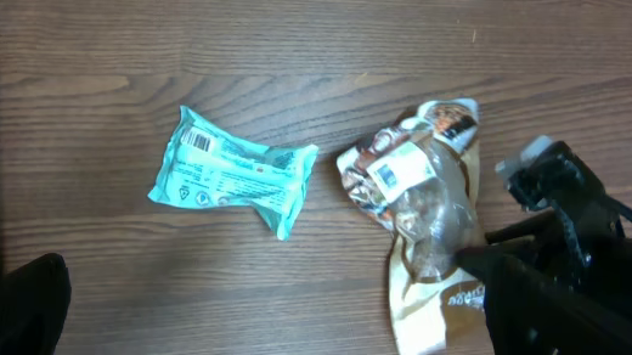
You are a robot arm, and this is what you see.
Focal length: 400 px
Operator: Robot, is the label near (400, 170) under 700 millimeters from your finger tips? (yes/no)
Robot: yes
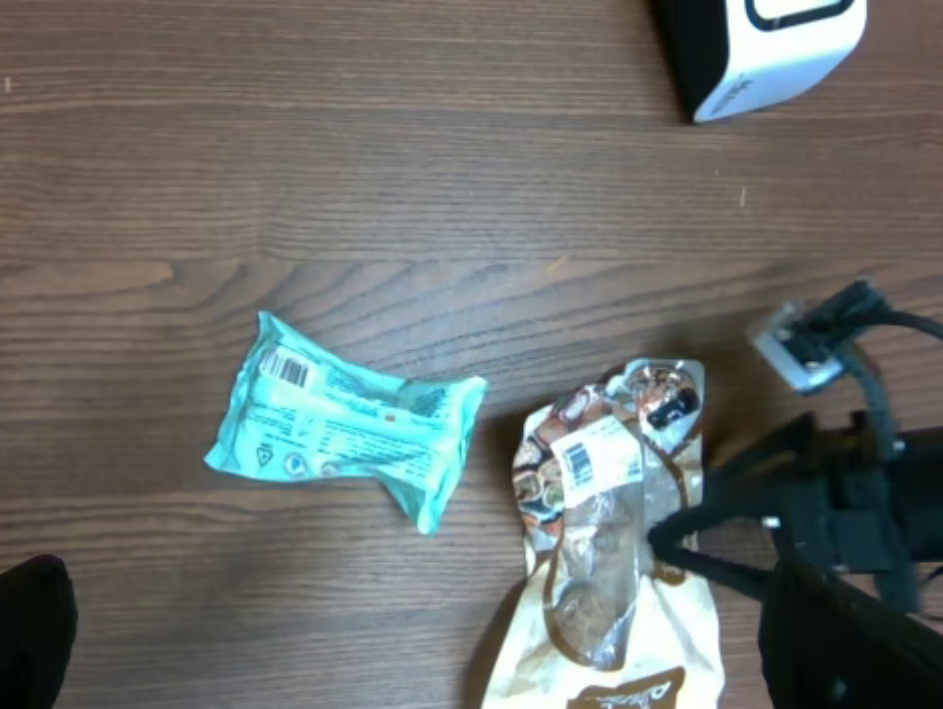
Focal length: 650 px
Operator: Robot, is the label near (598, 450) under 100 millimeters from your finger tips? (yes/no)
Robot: no
